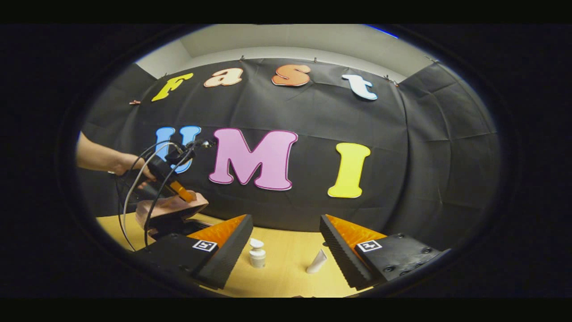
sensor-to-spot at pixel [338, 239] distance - 8.5 centimetres.
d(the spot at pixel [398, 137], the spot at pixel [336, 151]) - 40.6 centimetres.
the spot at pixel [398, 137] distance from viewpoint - 58.2 centimetres.
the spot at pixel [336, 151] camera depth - 57.3 centimetres.
